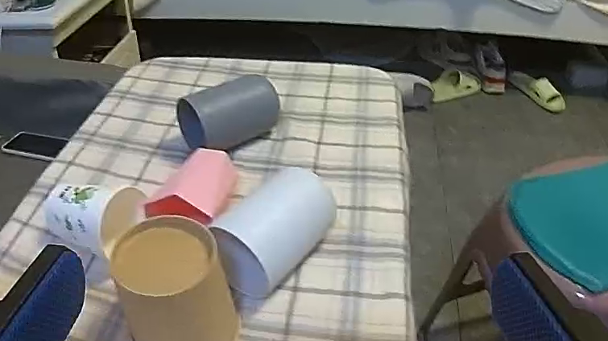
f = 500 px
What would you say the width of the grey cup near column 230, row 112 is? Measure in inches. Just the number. 2.8
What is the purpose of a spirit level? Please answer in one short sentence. A spirit level shows whether a surface is perfectly horizontal or vertical.
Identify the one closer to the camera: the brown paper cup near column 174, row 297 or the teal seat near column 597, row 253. brown paper cup
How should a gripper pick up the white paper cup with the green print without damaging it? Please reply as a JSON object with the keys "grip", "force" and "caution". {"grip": "close the fingers around the sides of the cup", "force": "light", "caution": "avoid squeezing hard, as thin paper walls may crumple"}
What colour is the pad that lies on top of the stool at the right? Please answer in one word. Teal
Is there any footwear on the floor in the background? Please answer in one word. Yes
